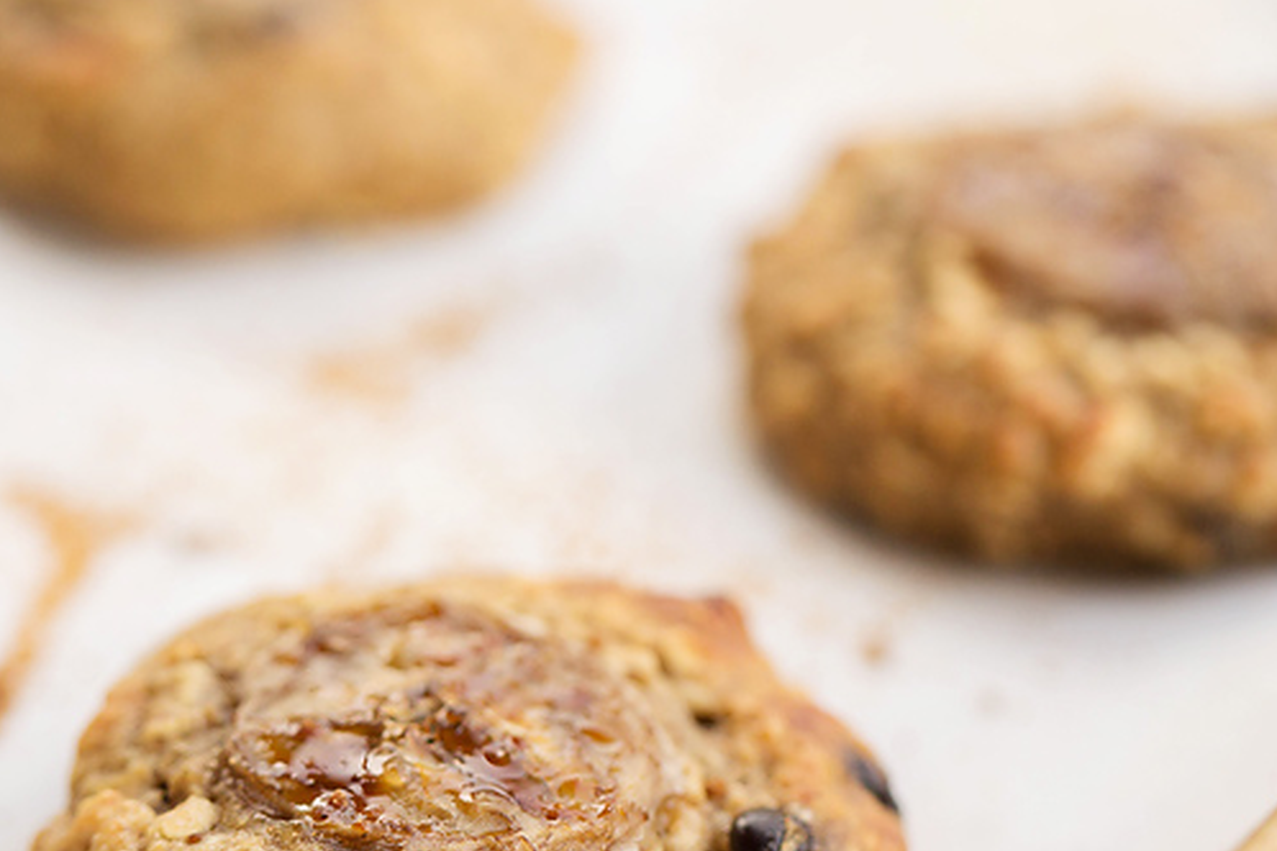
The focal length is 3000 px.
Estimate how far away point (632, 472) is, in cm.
30.8
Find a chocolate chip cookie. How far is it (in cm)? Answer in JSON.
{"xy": [473, 849], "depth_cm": 23.3}
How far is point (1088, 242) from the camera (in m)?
0.293
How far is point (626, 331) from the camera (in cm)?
32.5
